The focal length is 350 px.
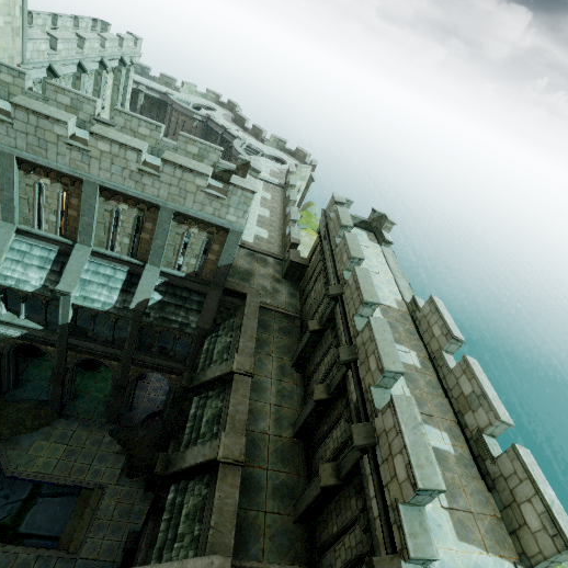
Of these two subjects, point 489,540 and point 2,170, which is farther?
point 2,170

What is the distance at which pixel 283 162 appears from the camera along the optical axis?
140 ft

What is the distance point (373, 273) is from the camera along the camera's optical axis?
17.0m

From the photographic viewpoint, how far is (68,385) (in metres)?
21.4

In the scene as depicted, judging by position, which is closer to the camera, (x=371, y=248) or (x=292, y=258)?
(x=371, y=248)

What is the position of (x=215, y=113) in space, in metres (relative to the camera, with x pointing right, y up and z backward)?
(-9.37, 23.63, -47.53)

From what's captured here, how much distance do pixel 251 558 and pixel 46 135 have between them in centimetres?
1651

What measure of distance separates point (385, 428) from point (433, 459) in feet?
4.58

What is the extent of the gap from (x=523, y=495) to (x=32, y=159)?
787 inches

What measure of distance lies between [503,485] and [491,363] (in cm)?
7264

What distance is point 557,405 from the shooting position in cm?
7017

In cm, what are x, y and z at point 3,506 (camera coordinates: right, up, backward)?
(-1327, -1048, -1835)

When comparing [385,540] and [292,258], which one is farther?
[292,258]

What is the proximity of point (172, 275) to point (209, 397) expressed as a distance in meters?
6.44

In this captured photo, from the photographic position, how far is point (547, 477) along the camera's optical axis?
170ft

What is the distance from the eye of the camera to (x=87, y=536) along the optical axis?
18.3 meters

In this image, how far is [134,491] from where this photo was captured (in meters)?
20.3

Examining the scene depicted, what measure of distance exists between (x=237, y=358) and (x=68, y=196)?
405 inches

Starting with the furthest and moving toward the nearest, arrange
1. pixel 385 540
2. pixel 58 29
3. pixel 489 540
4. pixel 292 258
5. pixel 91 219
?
pixel 58 29 → pixel 292 258 → pixel 91 219 → pixel 489 540 → pixel 385 540

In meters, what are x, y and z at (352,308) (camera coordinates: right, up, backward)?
(2.57, -0.88, -12.97)

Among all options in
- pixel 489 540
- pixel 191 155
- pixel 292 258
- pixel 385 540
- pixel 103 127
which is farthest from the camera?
pixel 292 258

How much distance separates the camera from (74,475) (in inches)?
787

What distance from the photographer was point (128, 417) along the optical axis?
23.0 metres
